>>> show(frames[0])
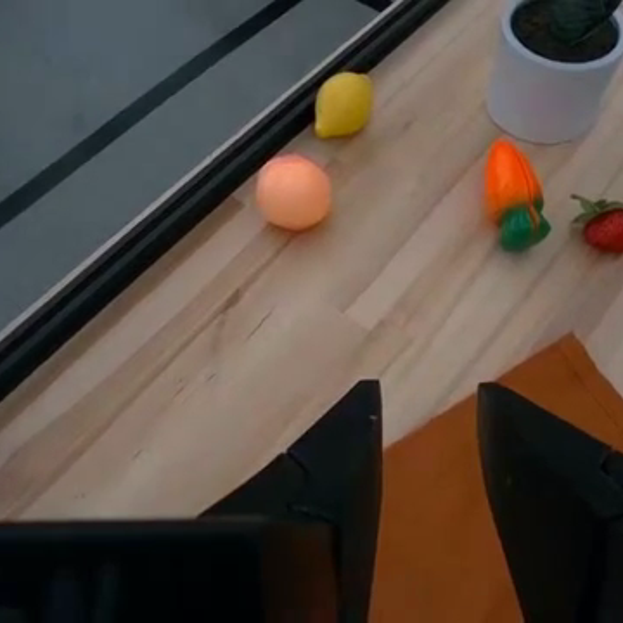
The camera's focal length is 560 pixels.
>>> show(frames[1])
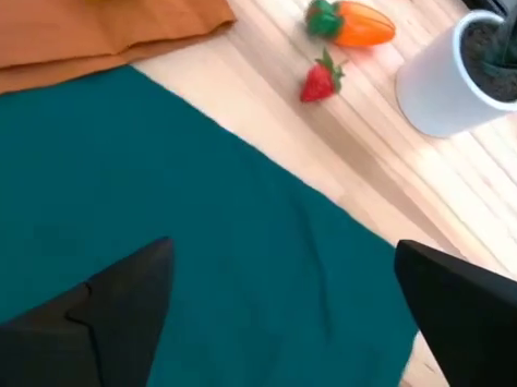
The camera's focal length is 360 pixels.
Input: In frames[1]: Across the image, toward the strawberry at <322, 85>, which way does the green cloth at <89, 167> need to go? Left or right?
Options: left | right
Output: right
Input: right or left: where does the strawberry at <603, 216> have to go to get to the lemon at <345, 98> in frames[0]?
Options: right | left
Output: left
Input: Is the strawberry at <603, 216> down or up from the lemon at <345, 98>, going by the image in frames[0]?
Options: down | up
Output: down
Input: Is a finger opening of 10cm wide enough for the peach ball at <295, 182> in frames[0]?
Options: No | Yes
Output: Yes
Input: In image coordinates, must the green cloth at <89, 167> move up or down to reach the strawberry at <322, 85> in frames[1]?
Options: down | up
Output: up
